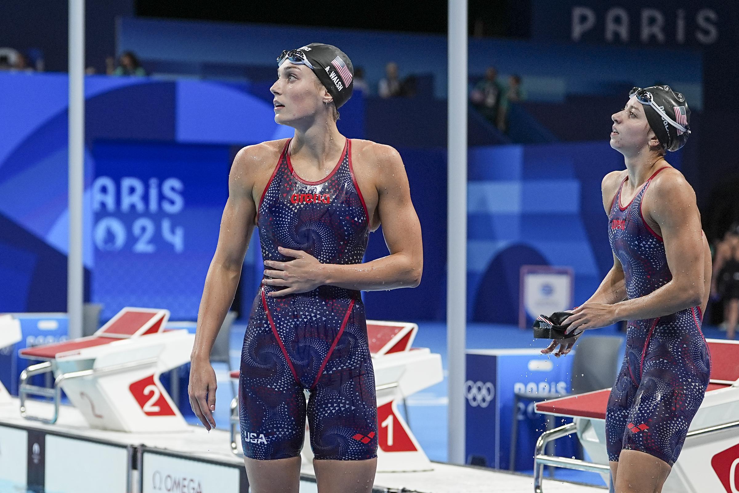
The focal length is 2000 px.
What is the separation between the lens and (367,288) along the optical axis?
15.2 ft

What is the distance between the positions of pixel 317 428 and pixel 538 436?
6833mm

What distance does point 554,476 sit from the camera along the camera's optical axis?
11.3 m

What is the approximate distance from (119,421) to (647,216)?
6.32 meters

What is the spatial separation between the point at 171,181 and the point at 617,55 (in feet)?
48.5

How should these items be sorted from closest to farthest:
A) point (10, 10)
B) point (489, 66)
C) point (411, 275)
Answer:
point (411, 275)
point (10, 10)
point (489, 66)

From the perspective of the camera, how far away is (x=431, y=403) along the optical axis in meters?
17.5

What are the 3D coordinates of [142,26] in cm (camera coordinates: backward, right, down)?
(-3219, -366, -355)

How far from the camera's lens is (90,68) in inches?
1030

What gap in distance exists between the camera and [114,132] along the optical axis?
2230 cm

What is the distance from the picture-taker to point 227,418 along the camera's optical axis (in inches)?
631

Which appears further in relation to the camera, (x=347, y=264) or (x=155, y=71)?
(x=155, y=71)

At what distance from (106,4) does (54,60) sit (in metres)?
1.11

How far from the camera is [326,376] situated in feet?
15.1

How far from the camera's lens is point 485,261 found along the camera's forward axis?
107 ft

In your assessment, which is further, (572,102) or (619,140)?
(572,102)

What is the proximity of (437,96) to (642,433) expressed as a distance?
97.0 feet

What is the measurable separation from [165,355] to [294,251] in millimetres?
7181

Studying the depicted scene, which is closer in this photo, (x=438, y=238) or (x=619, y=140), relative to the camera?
(x=619, y=140)

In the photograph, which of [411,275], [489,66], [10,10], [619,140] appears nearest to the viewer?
[411,275]

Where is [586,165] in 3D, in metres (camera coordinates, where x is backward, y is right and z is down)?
(-29.19, 3.17, -1.18)

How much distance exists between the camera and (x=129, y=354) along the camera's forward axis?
11.4m

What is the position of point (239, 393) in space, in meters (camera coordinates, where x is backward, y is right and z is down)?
(-4.79, -0.31, 0.35)
